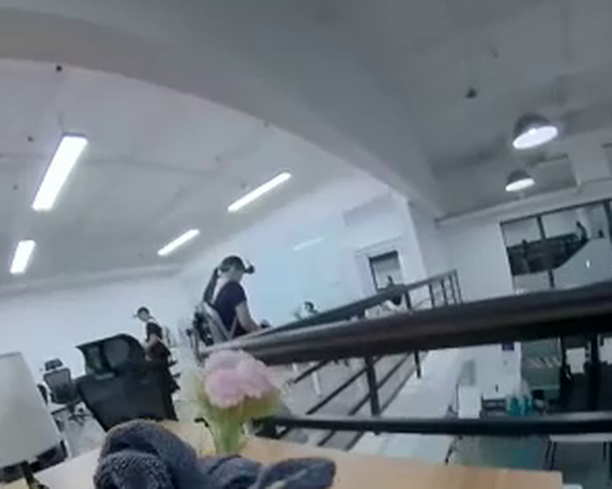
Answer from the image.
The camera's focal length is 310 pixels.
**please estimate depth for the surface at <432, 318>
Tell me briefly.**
Roughly 0.61 m from the viewpoint.

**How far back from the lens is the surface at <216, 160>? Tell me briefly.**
Roughly 4.75 m from the viewpoint.

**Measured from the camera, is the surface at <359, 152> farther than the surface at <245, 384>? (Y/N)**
Y

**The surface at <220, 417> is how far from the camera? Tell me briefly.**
0.33 m from the camera.

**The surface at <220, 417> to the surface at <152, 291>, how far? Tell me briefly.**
Around 5.73 m, point to point.

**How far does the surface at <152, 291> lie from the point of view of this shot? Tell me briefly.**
Close to 5.35 m.

